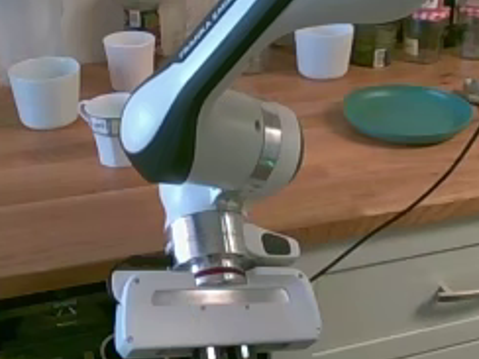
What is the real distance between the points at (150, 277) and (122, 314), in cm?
4.3
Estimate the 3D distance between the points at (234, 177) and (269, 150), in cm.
4.2
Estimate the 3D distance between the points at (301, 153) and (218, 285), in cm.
15.0
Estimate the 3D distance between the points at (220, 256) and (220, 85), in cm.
18.1
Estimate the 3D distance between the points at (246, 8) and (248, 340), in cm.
31.3
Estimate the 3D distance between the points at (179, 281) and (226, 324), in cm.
6.0
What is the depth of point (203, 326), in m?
0.722
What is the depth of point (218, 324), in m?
0.728
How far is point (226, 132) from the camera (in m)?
0.695
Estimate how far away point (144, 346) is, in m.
0.695
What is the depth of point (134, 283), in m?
0.722
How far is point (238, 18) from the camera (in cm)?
64.1
